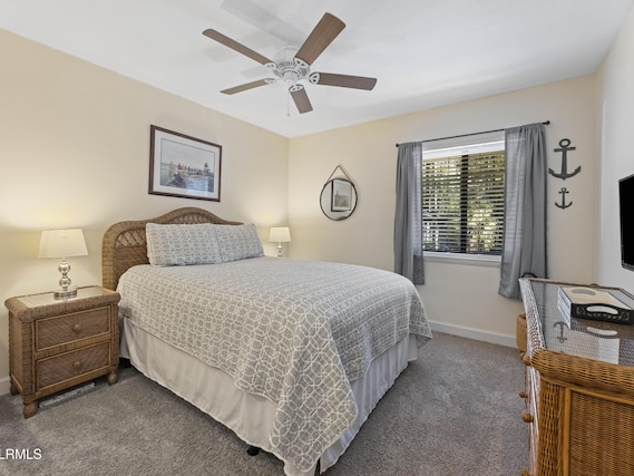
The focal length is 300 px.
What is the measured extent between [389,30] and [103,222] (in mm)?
2926

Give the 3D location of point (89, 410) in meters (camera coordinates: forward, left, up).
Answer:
(1.98, 1.53, -1.16)

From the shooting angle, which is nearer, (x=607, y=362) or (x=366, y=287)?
(x=607, y=362)

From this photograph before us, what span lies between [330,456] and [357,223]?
3073mm

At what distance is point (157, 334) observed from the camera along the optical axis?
2.19m

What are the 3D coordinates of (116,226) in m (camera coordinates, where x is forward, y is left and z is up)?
(2.76, 1.89, 0.11)

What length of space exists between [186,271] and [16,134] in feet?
5.38

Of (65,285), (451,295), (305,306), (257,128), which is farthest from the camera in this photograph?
(257,128)

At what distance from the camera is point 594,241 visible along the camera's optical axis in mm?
2794

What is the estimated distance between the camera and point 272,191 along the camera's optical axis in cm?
465

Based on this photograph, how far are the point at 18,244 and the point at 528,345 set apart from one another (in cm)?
328

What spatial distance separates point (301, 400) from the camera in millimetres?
1430

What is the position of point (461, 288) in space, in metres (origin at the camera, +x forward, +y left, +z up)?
(3.49, -1.67, -0.58)

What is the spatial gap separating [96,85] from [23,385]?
2.47m

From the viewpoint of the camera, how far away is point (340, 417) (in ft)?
4.55

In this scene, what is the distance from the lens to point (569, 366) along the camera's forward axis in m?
0.80

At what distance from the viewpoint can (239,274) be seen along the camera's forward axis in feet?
7.82

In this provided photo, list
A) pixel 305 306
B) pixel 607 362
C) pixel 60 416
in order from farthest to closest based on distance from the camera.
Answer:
1. pixel 60 416
2. pixel 305 306
3. pixel 607 362

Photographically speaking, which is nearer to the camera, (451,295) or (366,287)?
(366,287)

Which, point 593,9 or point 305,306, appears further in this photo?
point 593,9

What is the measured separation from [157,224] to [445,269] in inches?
127

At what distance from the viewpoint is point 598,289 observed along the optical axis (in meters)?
1.82

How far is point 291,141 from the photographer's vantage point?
16.2ft
